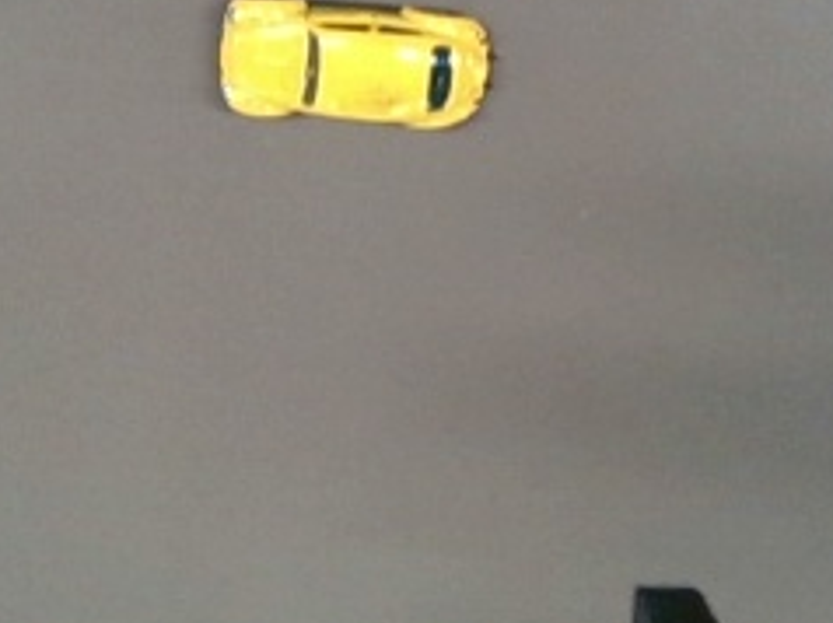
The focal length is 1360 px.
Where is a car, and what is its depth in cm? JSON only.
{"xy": [355, 57], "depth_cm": 52.0}
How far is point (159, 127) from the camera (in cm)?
56.3
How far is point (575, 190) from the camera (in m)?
0.56
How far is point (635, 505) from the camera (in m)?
0.60
